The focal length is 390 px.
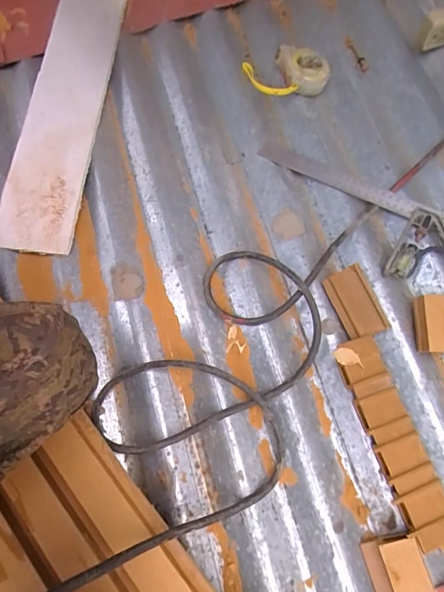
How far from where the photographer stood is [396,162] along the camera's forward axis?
522 millimetres

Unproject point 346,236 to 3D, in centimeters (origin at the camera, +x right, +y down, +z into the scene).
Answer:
(15.9, -7.6, 49.7)

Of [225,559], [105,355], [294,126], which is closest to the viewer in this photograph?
[225,559]

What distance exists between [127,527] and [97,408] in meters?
0.14

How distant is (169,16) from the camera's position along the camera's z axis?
1.958 feet

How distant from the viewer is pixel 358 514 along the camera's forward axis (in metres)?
0.42

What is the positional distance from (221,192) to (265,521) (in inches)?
15.83

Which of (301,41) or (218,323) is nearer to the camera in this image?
(218,323)

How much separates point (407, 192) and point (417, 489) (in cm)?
35.3

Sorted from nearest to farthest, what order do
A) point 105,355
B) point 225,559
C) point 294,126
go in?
1. point 225,559
2. point 105,355
3. point 294,126

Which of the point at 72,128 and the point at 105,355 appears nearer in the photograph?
the point at 105,355

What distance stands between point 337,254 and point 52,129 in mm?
452

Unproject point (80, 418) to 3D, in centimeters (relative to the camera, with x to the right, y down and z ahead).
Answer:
(-15.2, 13.2, 41.9)

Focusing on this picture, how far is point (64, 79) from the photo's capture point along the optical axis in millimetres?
608

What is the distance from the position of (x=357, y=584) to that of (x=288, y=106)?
1.914 feet

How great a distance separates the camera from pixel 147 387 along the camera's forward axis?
46.6 centimetres

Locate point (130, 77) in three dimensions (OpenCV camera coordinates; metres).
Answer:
(-0.140, -0.336, 0.599)

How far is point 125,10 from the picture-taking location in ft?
2.02

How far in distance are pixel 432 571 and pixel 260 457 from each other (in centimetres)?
20.3

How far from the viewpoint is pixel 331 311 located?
0.48m

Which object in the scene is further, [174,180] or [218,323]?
[174,180]

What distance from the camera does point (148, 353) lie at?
1.571 ft

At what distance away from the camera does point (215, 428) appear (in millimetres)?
450
